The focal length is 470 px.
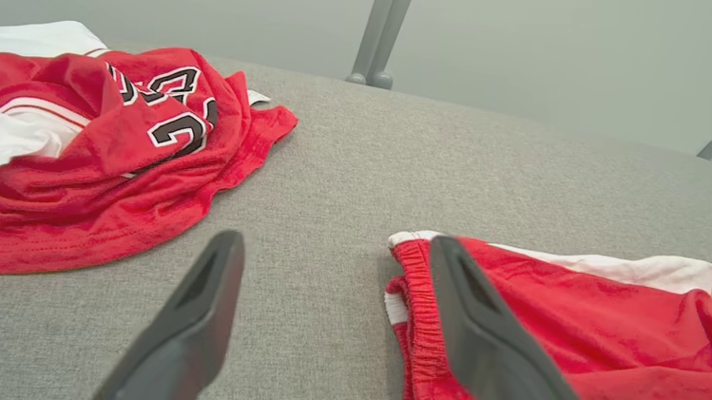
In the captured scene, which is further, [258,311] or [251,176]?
[251,176]

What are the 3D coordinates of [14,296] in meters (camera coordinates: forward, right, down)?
(0.217, -0.174, 0.049)

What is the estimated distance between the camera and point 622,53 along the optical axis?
92.6 centimetres

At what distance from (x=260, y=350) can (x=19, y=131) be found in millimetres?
181

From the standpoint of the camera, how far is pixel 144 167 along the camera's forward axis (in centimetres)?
27.4

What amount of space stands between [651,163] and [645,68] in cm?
48.0

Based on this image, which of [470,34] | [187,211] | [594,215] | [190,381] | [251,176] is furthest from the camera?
[470,34]

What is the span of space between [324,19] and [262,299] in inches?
23.16

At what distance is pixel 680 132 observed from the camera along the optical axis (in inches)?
43.98

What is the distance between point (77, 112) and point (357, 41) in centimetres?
56.5

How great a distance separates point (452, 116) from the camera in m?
0.52

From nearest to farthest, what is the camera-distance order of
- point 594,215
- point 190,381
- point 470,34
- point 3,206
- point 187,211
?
point 190,381, point 3,206, point 187,211, point 594,215, point 470,34

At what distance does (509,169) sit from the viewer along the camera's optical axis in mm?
451

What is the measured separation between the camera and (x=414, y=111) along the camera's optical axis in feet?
1.63

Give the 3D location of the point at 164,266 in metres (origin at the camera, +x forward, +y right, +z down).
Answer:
(0.256, -0.110, 0.038)

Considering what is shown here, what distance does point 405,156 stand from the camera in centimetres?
41.0

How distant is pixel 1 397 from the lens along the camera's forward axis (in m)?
0.19

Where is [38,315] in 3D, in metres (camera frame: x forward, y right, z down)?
(0.215, -0.159, 0.058)

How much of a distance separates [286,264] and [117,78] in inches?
6.14

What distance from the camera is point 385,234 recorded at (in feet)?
1.08

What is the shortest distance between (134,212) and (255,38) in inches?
21.34

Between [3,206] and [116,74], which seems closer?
[3,206]

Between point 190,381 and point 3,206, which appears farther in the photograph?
point 3,206
